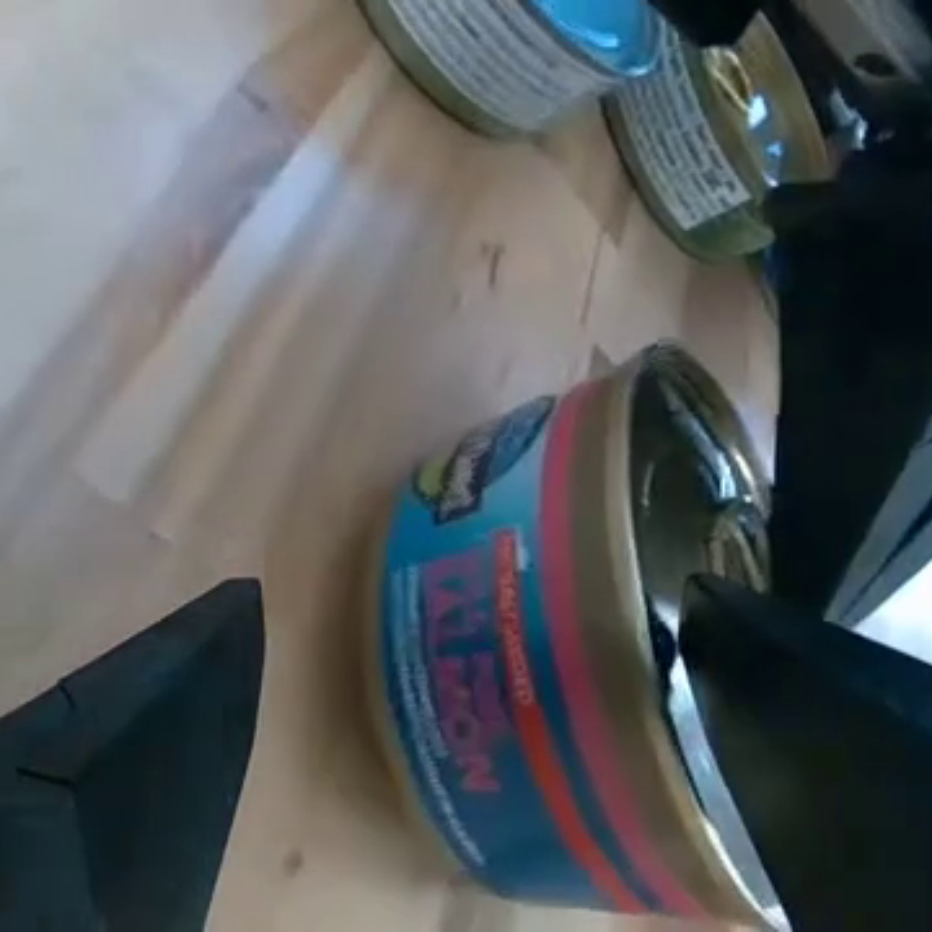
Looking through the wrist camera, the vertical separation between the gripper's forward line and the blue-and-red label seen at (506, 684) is 1 cm down.
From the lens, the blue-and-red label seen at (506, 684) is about 11 cm away.
